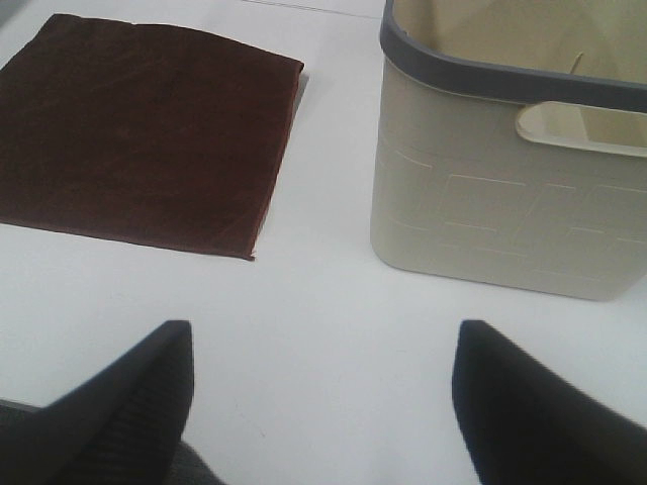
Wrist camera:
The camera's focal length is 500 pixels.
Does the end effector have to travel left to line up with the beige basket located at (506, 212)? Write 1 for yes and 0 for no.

0

